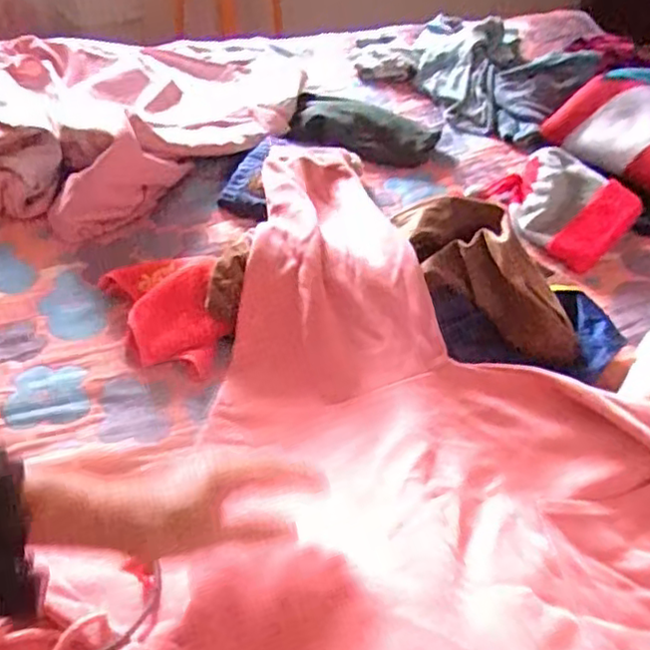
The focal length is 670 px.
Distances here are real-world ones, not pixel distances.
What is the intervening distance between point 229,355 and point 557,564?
0.387 meters

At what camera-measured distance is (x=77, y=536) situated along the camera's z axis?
0.403 metres

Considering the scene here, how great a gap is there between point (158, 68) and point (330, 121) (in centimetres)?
33.9

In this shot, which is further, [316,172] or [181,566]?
[316,172]

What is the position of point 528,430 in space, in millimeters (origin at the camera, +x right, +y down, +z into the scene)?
(208, 108, 681)

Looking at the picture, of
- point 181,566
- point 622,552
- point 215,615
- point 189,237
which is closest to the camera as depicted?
point 215,615

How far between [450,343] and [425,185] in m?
0.340

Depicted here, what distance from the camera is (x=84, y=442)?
663 mm

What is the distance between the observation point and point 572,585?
572 mm

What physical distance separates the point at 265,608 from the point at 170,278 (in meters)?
0.429

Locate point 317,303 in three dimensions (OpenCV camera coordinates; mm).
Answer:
(-8, -24, 740)

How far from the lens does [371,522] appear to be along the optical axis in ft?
1.782

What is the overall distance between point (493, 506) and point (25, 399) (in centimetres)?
47.9

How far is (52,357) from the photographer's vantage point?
2.400ft

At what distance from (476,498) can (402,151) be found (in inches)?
24.85

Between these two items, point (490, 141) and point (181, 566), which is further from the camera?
point (490, 141)

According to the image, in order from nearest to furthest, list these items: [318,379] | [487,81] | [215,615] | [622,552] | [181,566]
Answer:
[215,615] < [181,566] < [622,552] < [318,379] < [487,81]

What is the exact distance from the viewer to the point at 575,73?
1.091m

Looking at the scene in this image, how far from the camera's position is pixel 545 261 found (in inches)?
34.99

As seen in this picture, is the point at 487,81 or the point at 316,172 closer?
the point at 316,172

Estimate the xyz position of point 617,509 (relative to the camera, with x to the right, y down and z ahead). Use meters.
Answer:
(0.277, 0.175, 0.631)

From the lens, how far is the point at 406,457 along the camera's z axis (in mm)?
614

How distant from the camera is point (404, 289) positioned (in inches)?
29.38
